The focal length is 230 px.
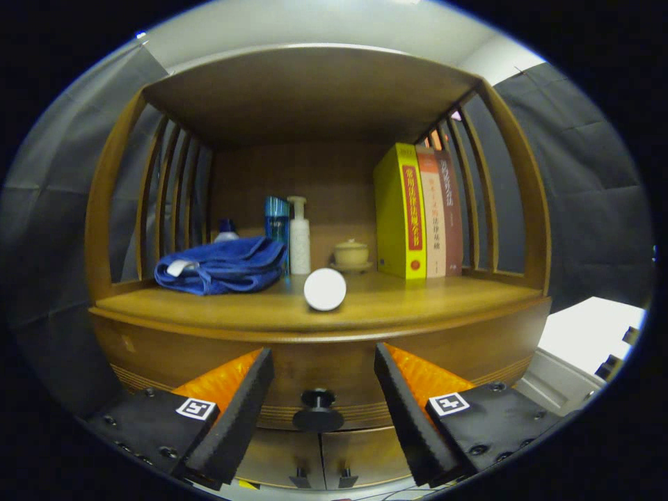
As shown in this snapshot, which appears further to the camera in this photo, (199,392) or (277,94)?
(277,94)

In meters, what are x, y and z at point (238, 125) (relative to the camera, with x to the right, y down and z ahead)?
(-0.209, -0.326, 0.406)

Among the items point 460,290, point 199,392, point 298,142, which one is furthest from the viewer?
point 298,142

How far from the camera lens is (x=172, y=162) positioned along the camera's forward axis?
34.0 cm

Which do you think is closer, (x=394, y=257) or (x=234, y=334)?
(x=234, y=334)

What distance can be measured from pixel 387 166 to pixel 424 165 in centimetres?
8.5

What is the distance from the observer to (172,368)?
0.15 meters

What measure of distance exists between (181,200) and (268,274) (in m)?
0.28

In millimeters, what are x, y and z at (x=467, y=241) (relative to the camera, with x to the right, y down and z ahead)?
(262, -22, 392)

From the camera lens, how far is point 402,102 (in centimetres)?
34.3

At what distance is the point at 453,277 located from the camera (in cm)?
35.3

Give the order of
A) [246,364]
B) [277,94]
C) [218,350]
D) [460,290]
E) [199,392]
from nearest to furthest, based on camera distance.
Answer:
[199,392] → [246,364] → [218,350] → [460,290] → [277,94]

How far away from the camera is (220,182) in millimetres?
526

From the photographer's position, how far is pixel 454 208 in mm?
380

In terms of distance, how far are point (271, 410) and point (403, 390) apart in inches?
5.74

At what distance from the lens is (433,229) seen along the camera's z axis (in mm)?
378

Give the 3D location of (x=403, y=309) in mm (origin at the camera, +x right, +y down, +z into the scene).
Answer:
(65, 63, 200)

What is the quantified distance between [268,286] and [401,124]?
1.608ft

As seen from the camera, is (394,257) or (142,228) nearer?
(142,228)

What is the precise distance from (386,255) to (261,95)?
1.474ft

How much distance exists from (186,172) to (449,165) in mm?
542

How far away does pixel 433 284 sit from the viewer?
0.31 m

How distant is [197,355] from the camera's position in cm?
15.5
